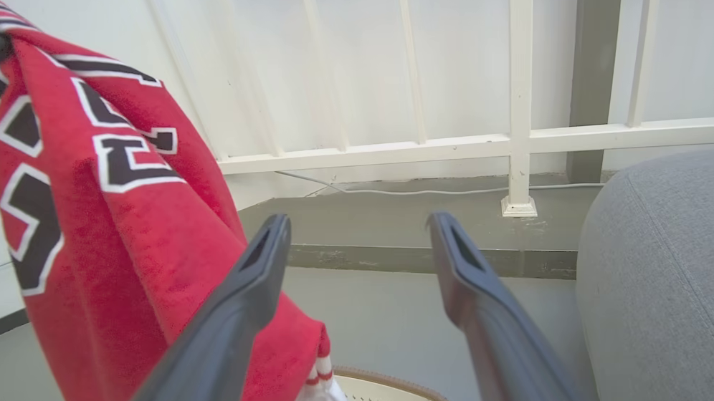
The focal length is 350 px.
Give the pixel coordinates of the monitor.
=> I can't spot any monitor.
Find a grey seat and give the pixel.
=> (700, 282)
